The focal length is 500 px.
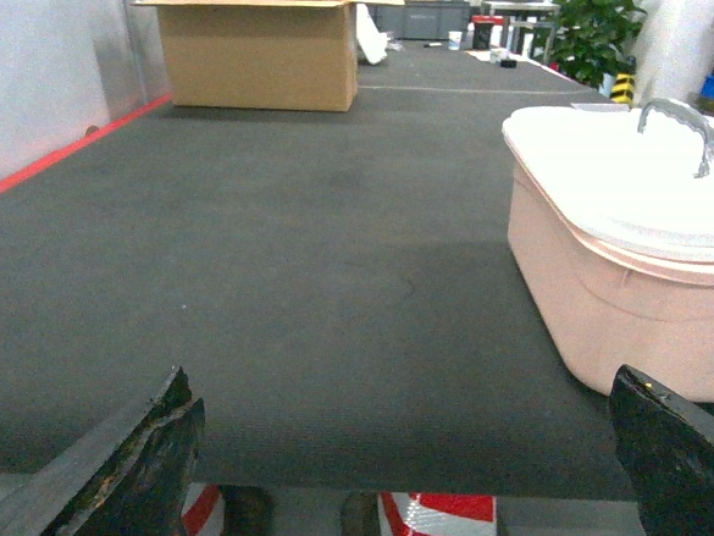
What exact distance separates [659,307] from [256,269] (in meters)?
0.40

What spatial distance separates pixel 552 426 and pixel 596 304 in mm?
103

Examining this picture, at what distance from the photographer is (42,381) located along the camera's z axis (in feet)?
1.33

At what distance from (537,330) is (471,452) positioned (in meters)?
0.15

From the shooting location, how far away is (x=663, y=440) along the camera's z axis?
0.08 meters

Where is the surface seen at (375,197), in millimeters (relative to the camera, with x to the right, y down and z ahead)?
(27, -109, 754)

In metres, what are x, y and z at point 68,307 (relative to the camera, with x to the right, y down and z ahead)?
(-0.291, 0.040, 0.492)

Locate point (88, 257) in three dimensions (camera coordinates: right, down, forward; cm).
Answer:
(-31.9, -1.3, 58.1)

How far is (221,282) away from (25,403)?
0.21 m

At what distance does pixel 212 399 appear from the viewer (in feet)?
1.27

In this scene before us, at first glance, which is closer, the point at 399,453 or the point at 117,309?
the point at 399,453

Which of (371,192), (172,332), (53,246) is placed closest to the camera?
(172,332)

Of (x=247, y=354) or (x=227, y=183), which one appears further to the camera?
(x=227, y=183)

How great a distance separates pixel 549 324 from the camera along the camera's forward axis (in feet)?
1.41

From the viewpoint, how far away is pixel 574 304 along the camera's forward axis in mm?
376

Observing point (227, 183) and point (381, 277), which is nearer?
point (381, 277)

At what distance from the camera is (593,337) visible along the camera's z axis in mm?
357

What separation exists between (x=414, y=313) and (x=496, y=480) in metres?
0.17

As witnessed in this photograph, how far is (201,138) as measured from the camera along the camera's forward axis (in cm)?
101.6

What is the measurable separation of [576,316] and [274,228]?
1.328 feet

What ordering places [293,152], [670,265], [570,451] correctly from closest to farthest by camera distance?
[670,265]
[570,451]
[293,152]

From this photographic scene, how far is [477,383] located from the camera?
0.40 m

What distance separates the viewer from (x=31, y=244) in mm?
608
